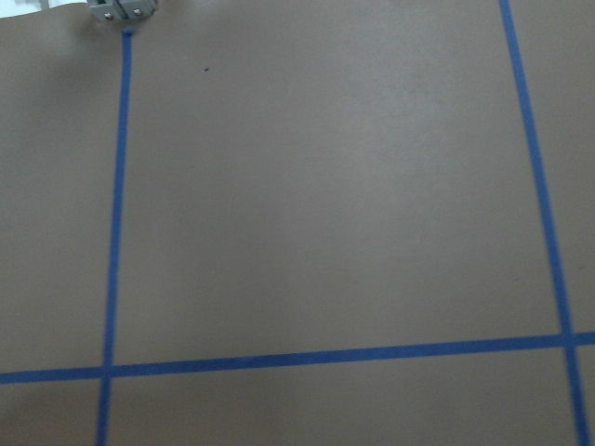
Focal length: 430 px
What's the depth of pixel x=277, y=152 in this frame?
Approx. 42.1 centimeters.
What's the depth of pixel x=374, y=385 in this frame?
Approx. 36.3 centimeters.
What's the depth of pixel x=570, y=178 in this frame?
Approx. 39.5 centimeters.
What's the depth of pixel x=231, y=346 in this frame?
Approx. 37.8 centimeters.
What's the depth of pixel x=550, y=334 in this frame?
Approx. 36.3 centimeters.
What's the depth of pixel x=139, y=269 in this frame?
Approx. 40.1 centimeters.
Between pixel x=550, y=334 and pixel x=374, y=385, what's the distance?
Approx. 15.6 centimeters.
